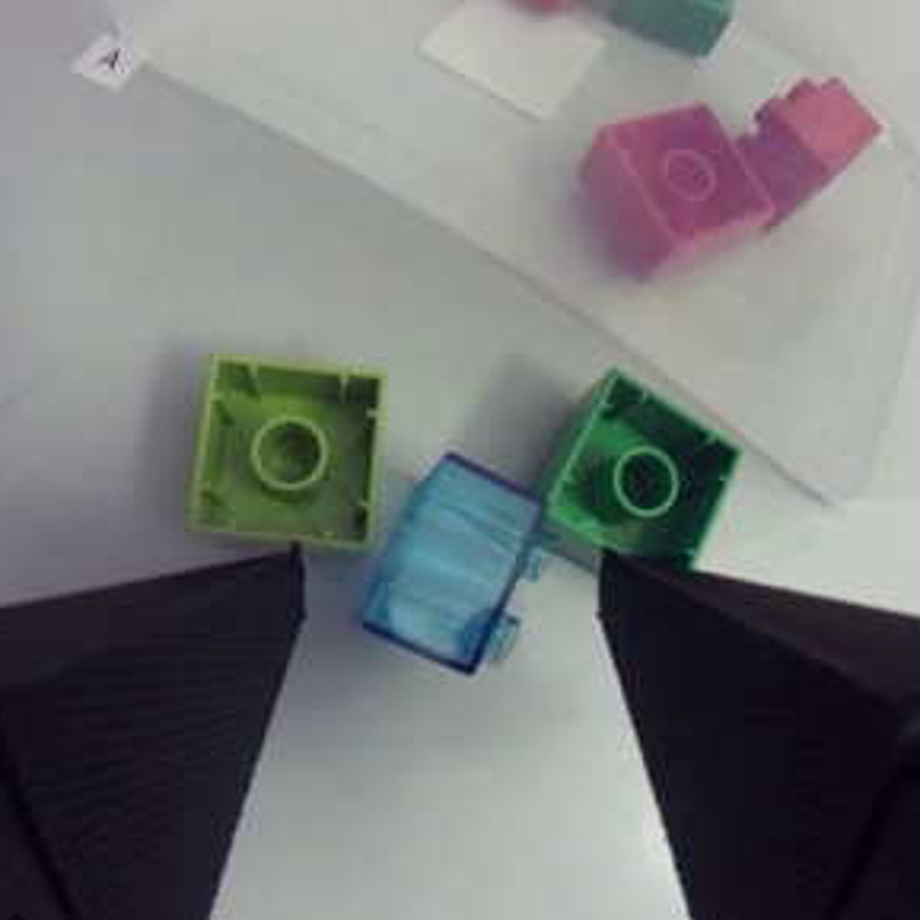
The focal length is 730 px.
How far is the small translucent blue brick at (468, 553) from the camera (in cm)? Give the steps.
Actual size ≈ 3.1 cm
Edges: (422, 654), (502, 481)
Apparent size = √((502 − 422)² + (654 − 481)²) = 191 px
Depth = focal length × actual size / apparent size = 730 × 3.1 / 191 = 11.8 cm
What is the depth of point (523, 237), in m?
0.166
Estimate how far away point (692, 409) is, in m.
0.160
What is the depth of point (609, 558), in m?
0.116
